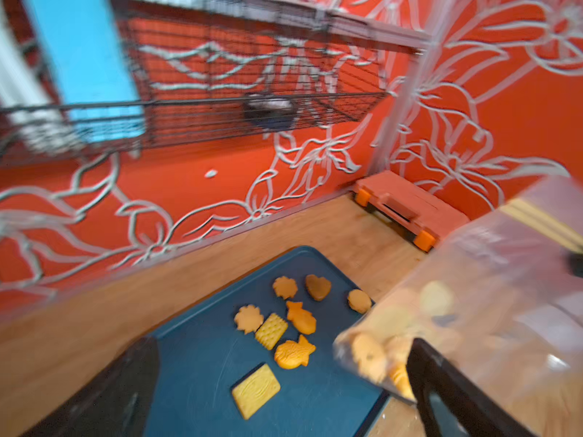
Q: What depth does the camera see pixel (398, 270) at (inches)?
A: roughly 21.9in
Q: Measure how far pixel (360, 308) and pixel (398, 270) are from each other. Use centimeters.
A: roughly 16.8cm
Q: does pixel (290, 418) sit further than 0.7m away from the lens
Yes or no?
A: no
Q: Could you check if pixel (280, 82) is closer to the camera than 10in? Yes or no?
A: no
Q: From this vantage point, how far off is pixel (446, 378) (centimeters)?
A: roughly 7.5cm
